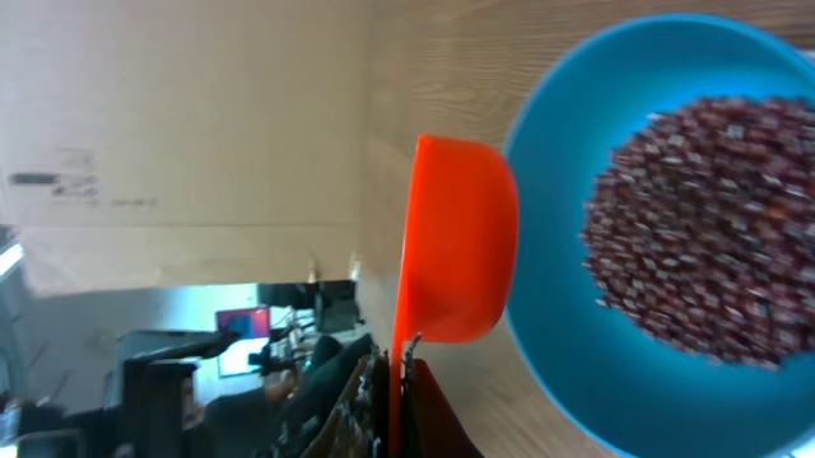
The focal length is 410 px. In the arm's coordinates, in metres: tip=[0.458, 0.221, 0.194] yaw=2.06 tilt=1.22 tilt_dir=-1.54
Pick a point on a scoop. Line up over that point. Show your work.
Scoop: pixel (460, 249)
Where the gripper would land: (792, 322)
Error right in the image ≈ 0.000 m
Error up in the image ≈ 0.030 m
Image right, in the arm's axes = (cos(yaw), sin(yaw)) = (cos(2.06), sin(2.06)) = (-0.470, 0.883)
Image up, in the arm's axes = (-sin(yaw), cos(yaw)) = (-0.883, -0.470)
Move = error right × image right + error up × image up = 0.000 × (-0.470, 0.883) + 0.030 × (-0.883, -0.470) = (-0.026, -0.014) m
Goal = tip + move = (0.458, 0.221) + (-0.026, -0.014) = (0.432, 0.207) m
Length of the move = √((-0.026)² + (-0.014)²) = 0.030 m
Lined up already (within 0.02 m)? 0.030 ≥ 0.02, so no
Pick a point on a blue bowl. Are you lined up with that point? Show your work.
Blue bowl: pixel (666, 405)
Where the gripper would land: (792, 322)
Error right in the image ≈ -0.035 m
Error up in the image ≈ -0.042 m
Image right, in the arm's axes = (cos(yaw), sin(yaw)) = (cos(2.06), sin(2.06)) = (-0.470, 0.883)
Image up, in the arm's axes = (-sin(yaw), cos(yaw)) = (-0.883, -0.470)
Move = error right × image right + error up × image up = -0.035 × (-0.470, 0.883) + (-0.042) × (-0.883, -0.470) = (0.054, -0.011) m
Goal = tip + move = (0.458, 0.221) + (0.054, -0.011) = (0.512, 0.210) m
Length of the move = √(0.054² + (-0.011)²) = 0.055 m
Lined up (within 0.02 m)? 0.055 ≥ 0.02, so no
